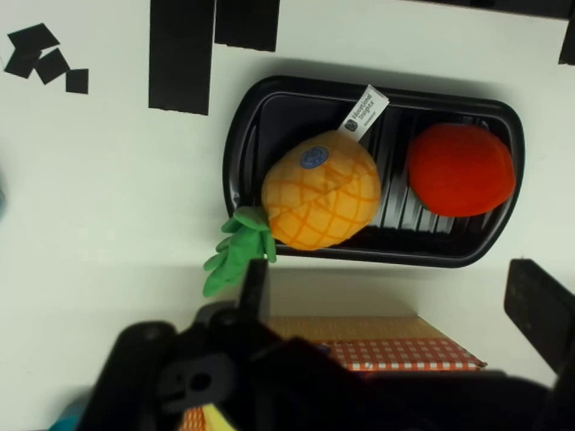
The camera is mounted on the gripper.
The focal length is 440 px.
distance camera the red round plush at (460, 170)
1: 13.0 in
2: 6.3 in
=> 1
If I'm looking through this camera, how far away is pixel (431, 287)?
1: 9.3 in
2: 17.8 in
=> 2
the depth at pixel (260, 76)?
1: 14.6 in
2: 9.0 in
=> 1
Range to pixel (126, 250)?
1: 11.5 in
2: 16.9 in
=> 2
